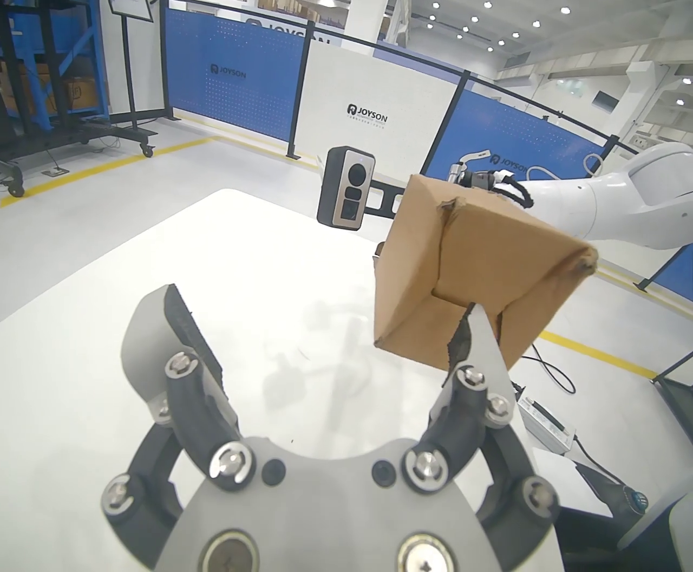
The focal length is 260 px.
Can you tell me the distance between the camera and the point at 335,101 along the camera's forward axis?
2.436m

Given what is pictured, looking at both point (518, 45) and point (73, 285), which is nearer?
point (73, 285)

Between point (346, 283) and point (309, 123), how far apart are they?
9.143 feet

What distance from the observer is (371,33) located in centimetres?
297.2

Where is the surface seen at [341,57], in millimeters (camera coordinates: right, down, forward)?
(94, -2088, 2212)

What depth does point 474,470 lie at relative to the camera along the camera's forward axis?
0.263 metres

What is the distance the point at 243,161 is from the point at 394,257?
2.674m

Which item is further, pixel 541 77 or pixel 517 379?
pixel 541 77

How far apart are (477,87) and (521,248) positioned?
300.2 centimetres

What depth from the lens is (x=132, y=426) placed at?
20.6 cm

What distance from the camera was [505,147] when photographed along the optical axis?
7.602ft

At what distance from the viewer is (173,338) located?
8.2 centimetres

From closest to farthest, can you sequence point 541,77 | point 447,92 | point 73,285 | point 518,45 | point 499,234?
point 499,234
point 73,285
point 447,92
point 541,77
point 518,45

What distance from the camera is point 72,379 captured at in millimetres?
215

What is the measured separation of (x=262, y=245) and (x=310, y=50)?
9.027 ft

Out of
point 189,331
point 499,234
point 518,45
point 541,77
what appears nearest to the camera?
point 189,331

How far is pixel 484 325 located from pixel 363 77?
2918 mm

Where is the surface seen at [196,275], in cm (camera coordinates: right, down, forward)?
(-18.4, -2.1, 35.1)

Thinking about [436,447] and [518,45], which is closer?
[436,447]

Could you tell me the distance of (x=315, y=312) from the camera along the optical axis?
364 mm

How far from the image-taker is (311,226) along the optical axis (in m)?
0.545

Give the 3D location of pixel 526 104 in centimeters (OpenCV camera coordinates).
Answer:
(196.0, -186.6, 242.6)

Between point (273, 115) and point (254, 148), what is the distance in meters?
0.379
